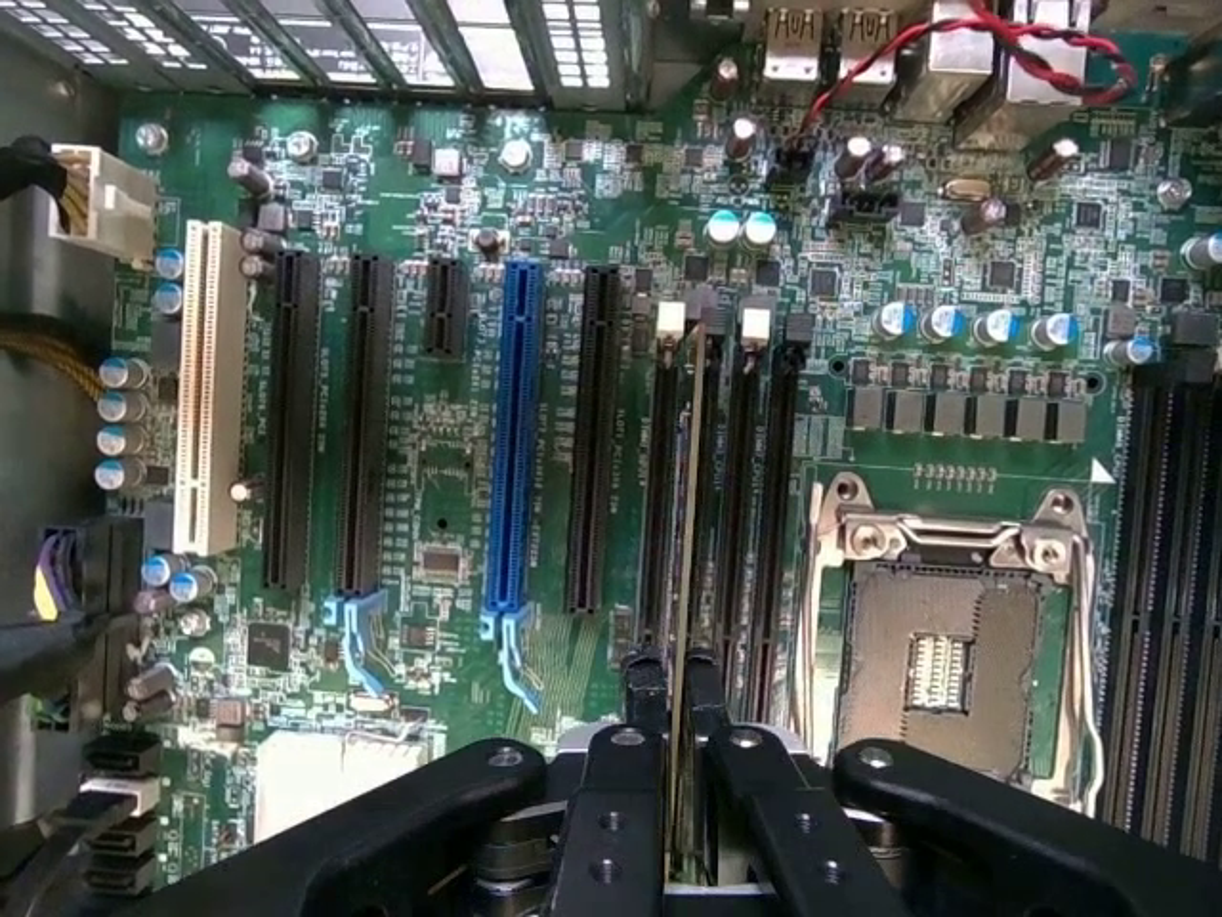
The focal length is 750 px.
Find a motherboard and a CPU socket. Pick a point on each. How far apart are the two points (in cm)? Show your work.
Motherboard: at (440, 476), depth ≈ 20.5 cm
CPU socket: at (946, 648), depth ≈ 19.9 cm
Difference across the image ≈ 14.3 cm
Depth difference = 20.5 - 19.9 = 0.6 cm
Total distance = sqrt(difference across the image^2 + depth difference^2) = sqrt(14.3^2 + 0.6^2) = 14.3 cm
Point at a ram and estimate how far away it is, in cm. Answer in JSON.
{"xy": [688, 476], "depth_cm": 19.4}
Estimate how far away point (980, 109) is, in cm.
17.9
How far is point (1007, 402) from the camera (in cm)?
19.2
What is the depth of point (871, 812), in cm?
9.9
